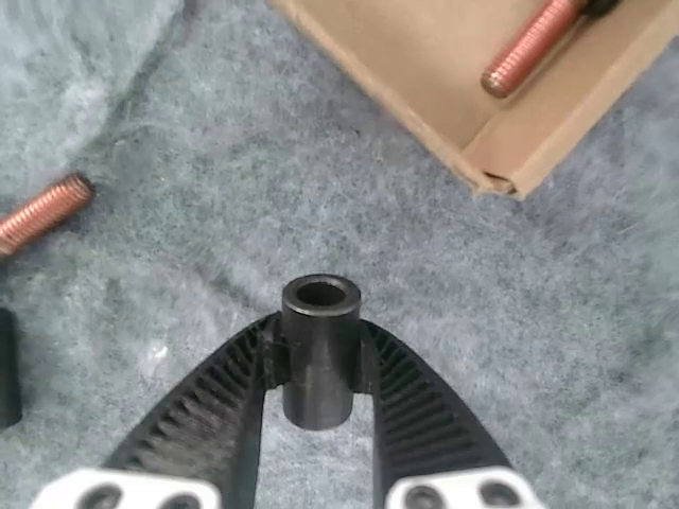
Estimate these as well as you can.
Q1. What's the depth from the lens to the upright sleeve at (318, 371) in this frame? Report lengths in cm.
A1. 11.4

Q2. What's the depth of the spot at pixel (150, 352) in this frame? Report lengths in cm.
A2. 14.8

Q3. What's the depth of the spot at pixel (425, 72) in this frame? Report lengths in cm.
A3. 13.7

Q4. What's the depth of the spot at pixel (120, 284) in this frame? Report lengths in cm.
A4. 14.5

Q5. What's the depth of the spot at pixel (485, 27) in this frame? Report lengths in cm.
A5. 13.6

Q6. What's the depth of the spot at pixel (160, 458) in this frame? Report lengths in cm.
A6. 7.9

